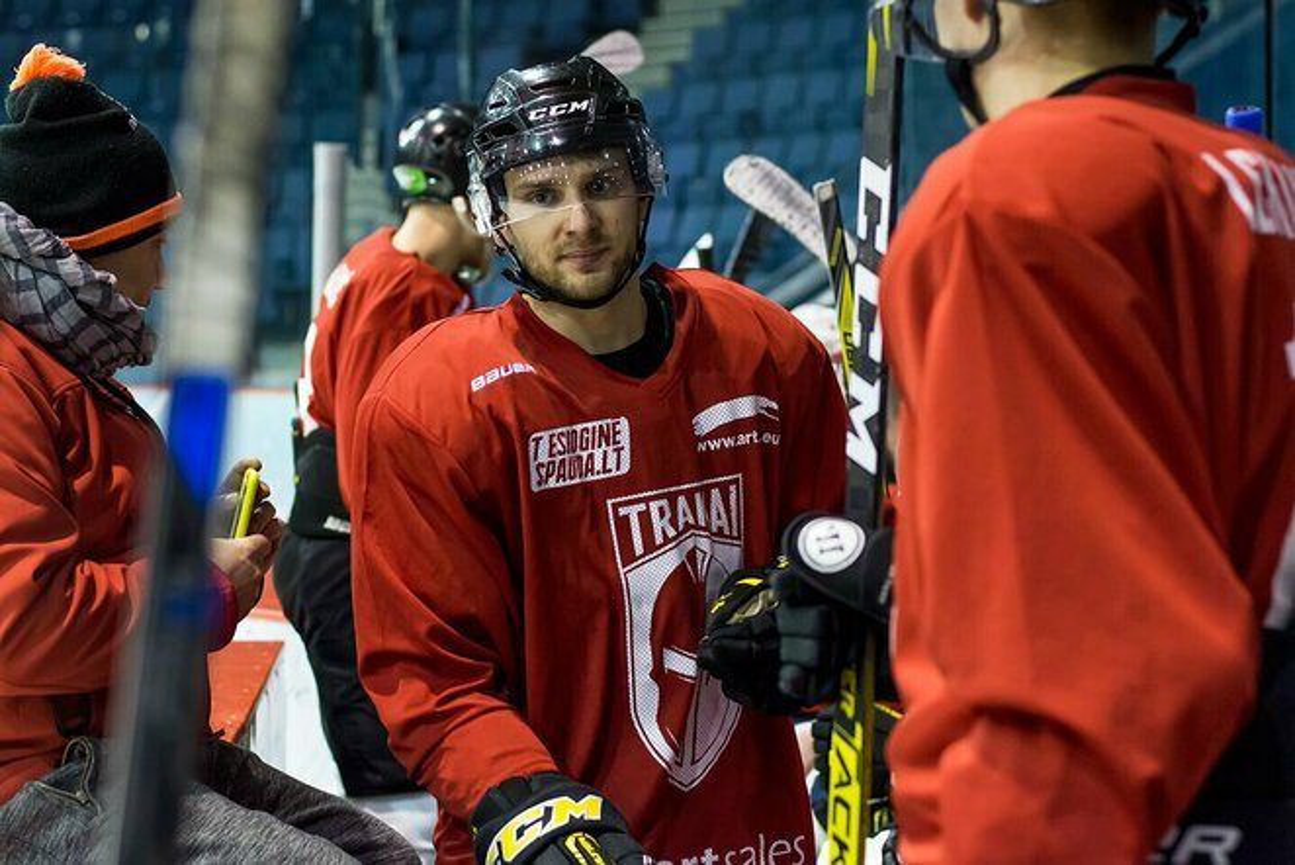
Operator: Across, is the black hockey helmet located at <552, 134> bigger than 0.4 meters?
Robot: No
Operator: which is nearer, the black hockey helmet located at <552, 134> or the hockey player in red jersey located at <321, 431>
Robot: The black hockey helmet
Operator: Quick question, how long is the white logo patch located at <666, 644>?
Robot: Roughly 0.31 meters
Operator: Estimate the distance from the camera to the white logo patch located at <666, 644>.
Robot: Roughly 2.96 meters
